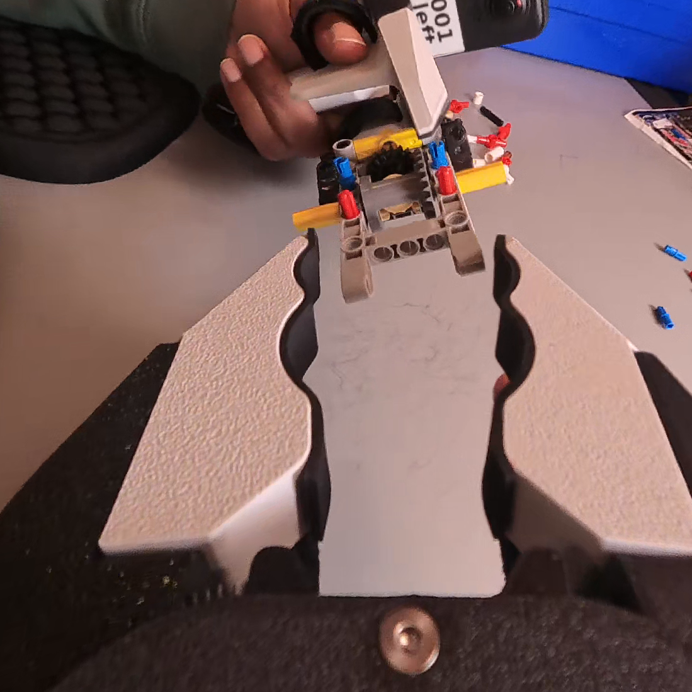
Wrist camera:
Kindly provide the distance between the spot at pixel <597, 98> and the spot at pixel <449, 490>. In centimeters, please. It's about 44.5 cm.
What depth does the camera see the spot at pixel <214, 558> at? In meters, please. Maybe 0.069 m.
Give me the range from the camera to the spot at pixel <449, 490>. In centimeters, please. It's roughly 20.5 cm from the lens.
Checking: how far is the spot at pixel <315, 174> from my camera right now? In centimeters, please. I'd estimate 30.4 cm.
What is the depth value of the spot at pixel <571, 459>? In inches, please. I'd say 2.8 in.
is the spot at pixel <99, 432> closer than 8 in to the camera Yes.
